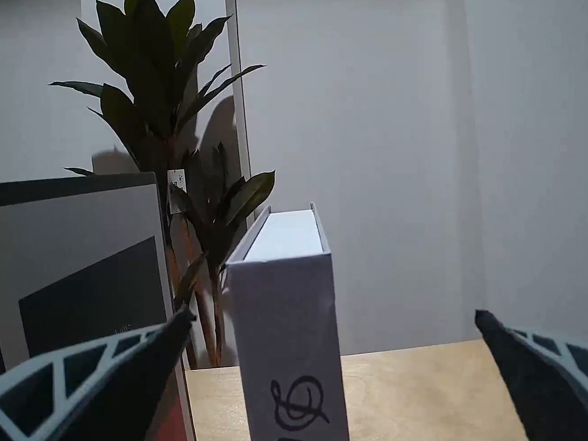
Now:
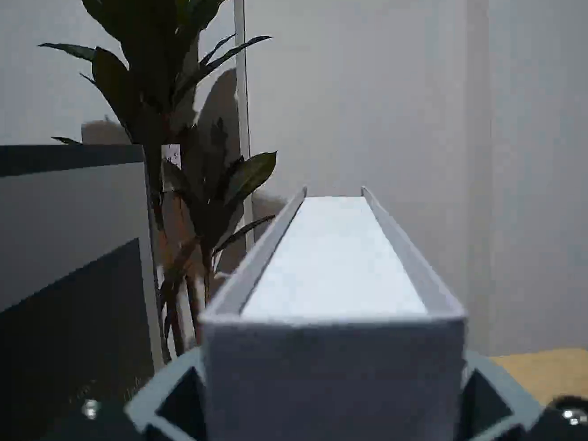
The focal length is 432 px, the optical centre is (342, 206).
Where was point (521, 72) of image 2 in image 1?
[502, 83]
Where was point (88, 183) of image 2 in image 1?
[122, 199]
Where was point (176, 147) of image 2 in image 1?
[181, 172]
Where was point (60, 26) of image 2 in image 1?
[68, 65]
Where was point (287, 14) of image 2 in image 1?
[279, 42]
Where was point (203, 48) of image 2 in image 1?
[201, 79]
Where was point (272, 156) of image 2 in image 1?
[270, 176]
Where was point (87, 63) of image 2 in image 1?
[95, 99]
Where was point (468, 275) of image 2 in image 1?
[466, 280]
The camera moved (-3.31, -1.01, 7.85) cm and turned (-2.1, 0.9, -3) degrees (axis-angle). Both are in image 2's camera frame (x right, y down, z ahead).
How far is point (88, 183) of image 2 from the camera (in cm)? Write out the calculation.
Match in image 1: (122, 199)
Lens distortion: too large to triangulate
Estimated depth ≈ 14.0 cm
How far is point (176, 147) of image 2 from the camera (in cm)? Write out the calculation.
Match in image 1: (181, 172)
Lens distortion: small
With the camera's turn undone = (181, 172) rotated by (2.1, -0.9, 3) degrees = (175, 147)
Shift in x = 175 − 176 = -1 px, too small to triangulate
Estimated depth ≈ 116.7 cm
